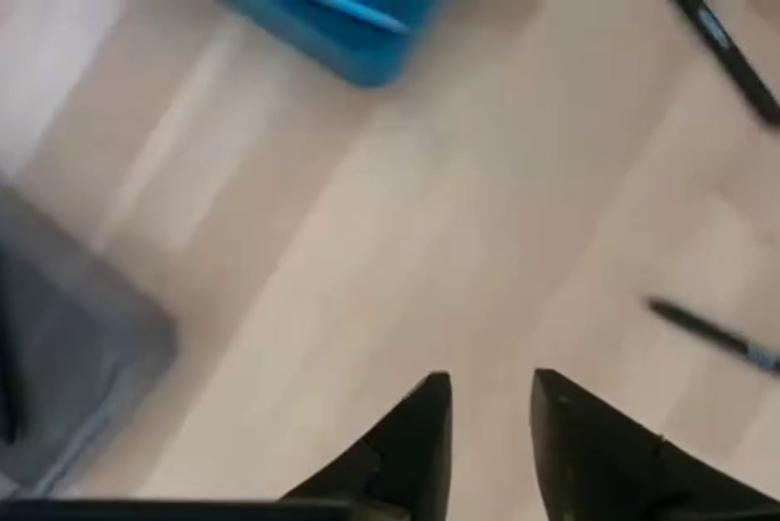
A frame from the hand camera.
I need to move sideways to line up with the grey bin at [9, 360], and the move is 23.8 cm left.
Looking through the camera, the grey bin at [9, 360] is about 28.7 cm away.
